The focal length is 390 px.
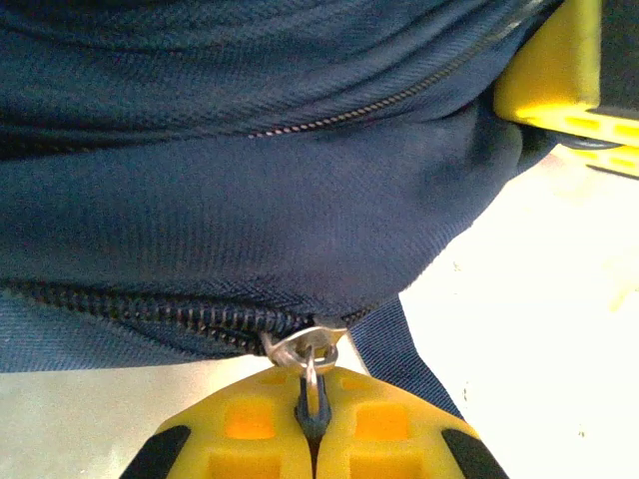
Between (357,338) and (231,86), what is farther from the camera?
(357,338)

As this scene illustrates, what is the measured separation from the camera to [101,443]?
0.393 ft

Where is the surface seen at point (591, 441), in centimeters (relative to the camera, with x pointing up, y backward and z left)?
(-9.1, -17.7, -12.7)

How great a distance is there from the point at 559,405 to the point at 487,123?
13.1 cm

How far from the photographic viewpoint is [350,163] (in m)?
0.113

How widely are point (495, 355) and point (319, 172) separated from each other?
0.119m

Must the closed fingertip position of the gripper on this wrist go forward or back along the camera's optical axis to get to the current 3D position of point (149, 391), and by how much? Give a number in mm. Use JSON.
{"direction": "forward", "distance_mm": 32}

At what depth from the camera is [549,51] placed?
0.364 ft

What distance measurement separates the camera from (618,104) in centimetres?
9.5

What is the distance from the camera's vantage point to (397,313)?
155 mm

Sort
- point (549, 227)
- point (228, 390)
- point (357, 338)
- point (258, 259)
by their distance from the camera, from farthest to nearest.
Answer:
point (549, 227) → point (357, 338) → point (258, 259) → point (228, 390)

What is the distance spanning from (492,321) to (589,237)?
7.6 cm

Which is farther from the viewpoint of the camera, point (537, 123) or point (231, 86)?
point (537, 123)

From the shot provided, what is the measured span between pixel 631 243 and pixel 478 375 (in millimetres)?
120

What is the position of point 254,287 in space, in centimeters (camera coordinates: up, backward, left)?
(-1.1, -9.6, 1.4)

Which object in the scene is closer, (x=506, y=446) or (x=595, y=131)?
(x=595, y=131)

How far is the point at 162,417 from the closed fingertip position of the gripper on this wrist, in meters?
0.063

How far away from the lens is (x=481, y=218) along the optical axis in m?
0.177

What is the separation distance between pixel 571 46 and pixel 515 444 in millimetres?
152

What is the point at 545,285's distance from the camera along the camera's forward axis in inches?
7.19

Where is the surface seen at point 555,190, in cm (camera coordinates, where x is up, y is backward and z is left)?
(2.6, -19.4, -12.1)

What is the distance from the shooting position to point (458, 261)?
170mm

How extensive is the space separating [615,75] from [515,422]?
0.453 ft

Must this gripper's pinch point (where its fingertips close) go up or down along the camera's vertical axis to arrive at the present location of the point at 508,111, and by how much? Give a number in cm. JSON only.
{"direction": "up", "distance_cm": 7.7}

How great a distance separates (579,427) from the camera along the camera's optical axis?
0.176 meters

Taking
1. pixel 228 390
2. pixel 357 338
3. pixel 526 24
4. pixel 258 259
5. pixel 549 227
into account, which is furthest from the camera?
pixel 549 227

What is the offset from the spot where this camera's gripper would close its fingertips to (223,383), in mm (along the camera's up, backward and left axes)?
(-14, -39, 31)
